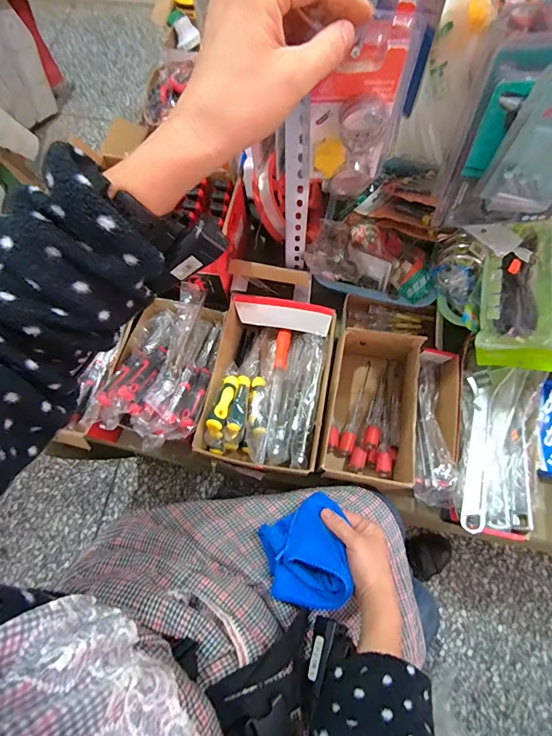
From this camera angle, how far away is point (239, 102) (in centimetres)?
21.8

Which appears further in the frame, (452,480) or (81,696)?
(452,480)

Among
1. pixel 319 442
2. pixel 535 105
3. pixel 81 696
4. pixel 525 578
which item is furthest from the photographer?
pixel 525 578

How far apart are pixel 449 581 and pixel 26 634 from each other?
1007mm

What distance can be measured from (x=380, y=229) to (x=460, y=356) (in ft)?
0.84

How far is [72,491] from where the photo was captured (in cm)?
105.1

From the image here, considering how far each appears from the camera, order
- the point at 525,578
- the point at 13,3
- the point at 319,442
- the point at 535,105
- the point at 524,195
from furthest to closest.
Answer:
the point at 13,3 > the point at 525,578 > the point at 319,442 > the point at 524,195 > the point at 535,105

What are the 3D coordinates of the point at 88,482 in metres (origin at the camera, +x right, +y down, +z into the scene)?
(-0.513, 0.314, 1.058)

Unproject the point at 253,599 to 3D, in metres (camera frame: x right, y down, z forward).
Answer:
(-0.025, 0.262, 0.438)

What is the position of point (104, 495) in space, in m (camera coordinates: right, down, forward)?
(-0.463, 0.346, 1.047)

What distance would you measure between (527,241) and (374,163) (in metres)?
0.37

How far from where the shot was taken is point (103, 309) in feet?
0.88

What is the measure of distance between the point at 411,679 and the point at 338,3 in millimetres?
523

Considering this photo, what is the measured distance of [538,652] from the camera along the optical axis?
90.4 cm

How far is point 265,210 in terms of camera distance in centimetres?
67.6

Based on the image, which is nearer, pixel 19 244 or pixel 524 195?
pixel 19 244

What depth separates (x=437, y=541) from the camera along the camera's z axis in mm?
973

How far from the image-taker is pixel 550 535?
606 mm

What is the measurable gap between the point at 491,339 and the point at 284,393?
1.057ft

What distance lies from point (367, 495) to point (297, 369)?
230 mm

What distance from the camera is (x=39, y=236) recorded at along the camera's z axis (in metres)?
0.23

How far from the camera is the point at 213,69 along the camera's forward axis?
215 mm

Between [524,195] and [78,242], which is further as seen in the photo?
[524,195]
